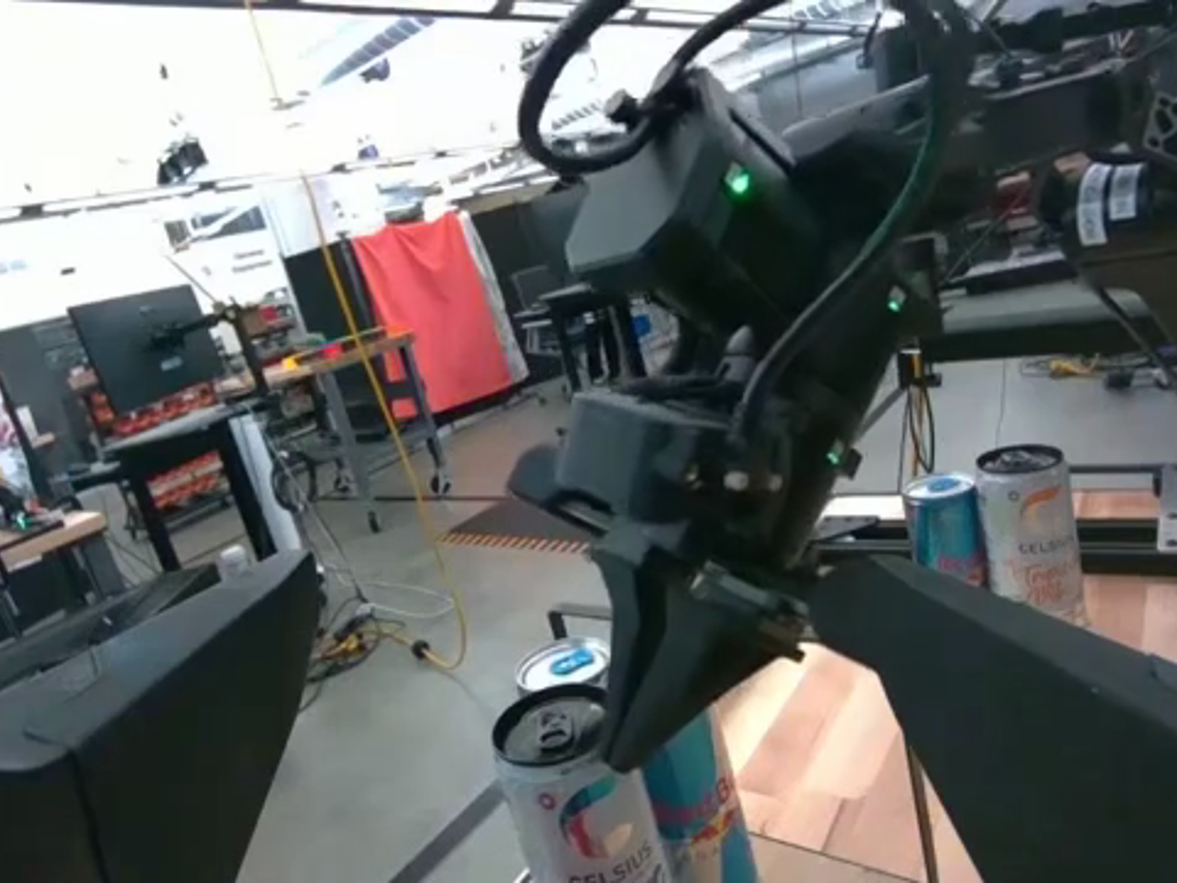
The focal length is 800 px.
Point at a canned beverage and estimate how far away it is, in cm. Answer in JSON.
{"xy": [575, 800], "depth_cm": 30.8}
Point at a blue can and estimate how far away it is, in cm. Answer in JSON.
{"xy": [690, 781], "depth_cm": 35.9}
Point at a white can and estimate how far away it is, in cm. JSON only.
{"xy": [1021, 469], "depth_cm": 54.7}
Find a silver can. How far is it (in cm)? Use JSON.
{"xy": [570, 661], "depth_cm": 41.2}
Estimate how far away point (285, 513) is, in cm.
350.2
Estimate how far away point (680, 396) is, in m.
0.274
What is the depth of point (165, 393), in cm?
304.5
